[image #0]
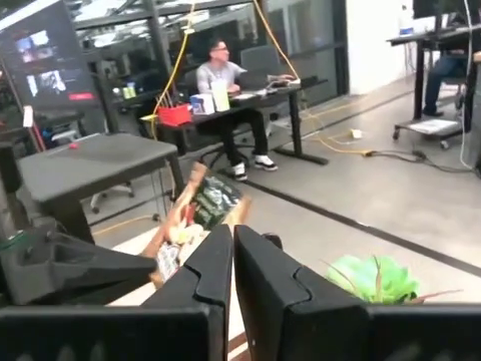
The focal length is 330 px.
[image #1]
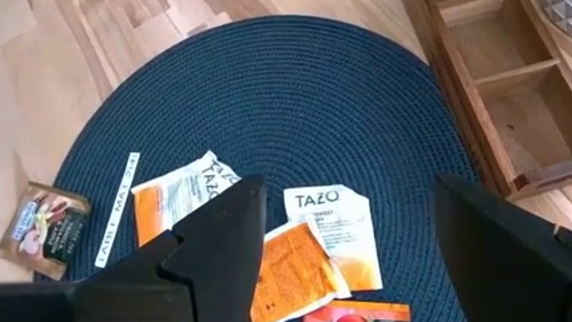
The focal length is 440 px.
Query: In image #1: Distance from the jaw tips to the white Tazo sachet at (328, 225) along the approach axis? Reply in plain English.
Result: The forward distance from the fingertips along the approach axis to the white Tazo sachet at (328, 225) is 18.2cm.
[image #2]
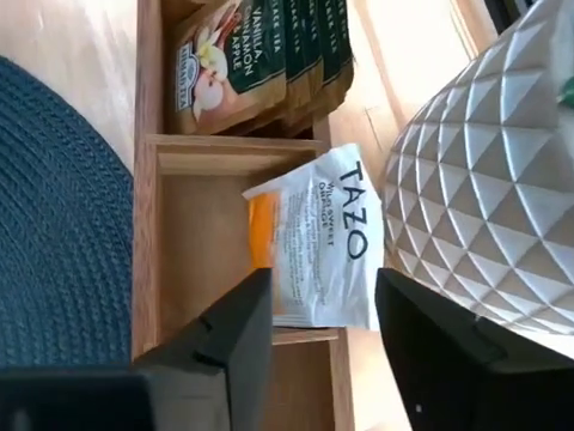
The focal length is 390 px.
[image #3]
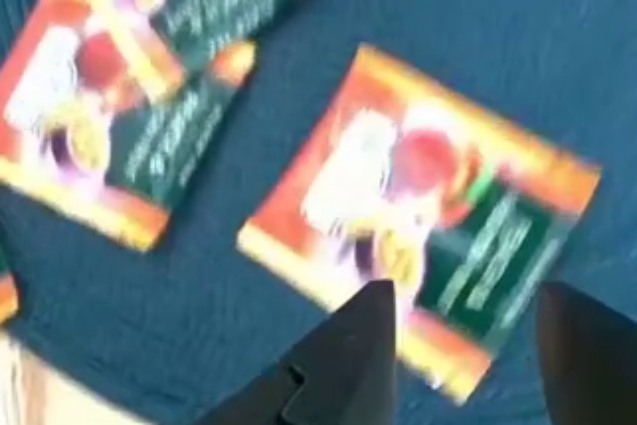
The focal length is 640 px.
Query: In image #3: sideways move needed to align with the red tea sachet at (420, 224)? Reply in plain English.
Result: Measured sideways from the fingers, the position of the red tea sachet at (420, 224) is 0.9cm left.
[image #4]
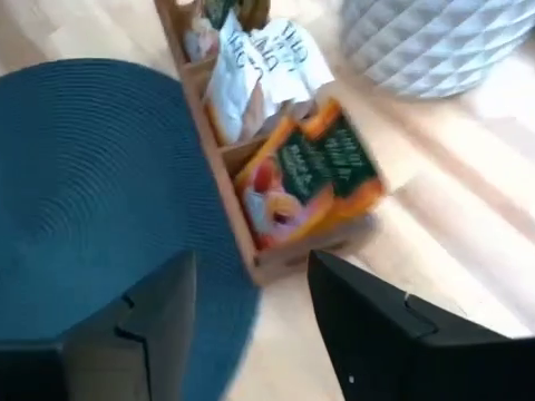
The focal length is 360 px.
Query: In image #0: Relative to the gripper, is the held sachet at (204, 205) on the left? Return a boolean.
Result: True
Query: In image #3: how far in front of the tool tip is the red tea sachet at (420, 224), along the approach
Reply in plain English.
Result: The axial distance from the jaws to the red tea sachet at (420, 224) is 6.1cm.
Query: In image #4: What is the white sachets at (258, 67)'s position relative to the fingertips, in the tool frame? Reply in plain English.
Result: The move that takes the tool tip to the white sachets at (258, 67), in its own frame, is 1.1cm right, 5.5cm up and 14.6cm forward.
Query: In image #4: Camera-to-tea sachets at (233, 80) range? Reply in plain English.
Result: The estimated depth of the tea sachets at (233, 80) from the camera is 22.9cm.
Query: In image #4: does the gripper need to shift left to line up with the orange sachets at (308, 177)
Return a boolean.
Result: False
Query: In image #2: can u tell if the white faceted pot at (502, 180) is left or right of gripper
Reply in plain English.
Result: With the gripper as reference, the white faceted pot at (502, 180) sits to the right.
